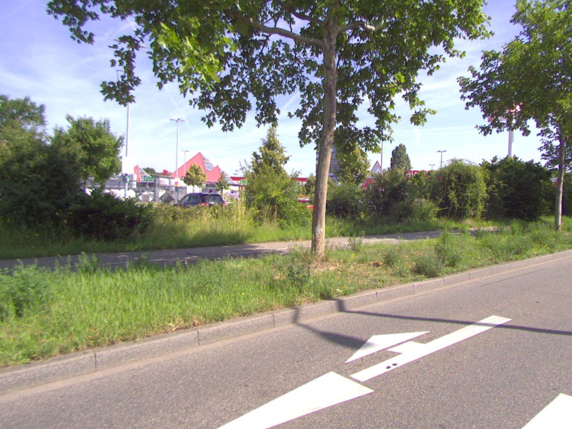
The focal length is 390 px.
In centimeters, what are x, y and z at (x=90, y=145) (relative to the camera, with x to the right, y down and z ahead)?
(-1484, -506, 3080)

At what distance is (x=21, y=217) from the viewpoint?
1156 centimetres

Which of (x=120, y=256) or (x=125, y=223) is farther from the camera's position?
(x=125, y=223)

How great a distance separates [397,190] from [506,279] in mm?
13901

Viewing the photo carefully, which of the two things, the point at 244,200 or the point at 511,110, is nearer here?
the point at 244,200

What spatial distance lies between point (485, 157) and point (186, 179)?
33.3m

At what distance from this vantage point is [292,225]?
1624 cm

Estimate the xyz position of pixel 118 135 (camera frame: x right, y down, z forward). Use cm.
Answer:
(-1372, -624, 3301)

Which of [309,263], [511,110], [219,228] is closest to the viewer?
[309,263]

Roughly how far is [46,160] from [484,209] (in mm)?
25402

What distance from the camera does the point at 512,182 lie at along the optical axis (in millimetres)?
29452

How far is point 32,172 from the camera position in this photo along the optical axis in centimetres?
1174

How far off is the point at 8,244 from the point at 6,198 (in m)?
1.30

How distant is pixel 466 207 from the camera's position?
2454cm

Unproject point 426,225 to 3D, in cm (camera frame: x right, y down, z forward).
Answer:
(786, 55, 2157)

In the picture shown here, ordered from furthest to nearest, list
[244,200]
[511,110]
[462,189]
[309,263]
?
[462,189], [511,110], [244,200], [309,263]

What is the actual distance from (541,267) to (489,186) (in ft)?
66.5

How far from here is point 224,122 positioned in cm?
1077

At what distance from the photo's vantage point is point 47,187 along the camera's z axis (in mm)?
11792

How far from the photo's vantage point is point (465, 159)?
989 inches

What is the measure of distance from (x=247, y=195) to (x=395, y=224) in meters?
7.95

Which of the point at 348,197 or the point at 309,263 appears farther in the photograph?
the point at 348,197

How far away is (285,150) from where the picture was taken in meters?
26.4
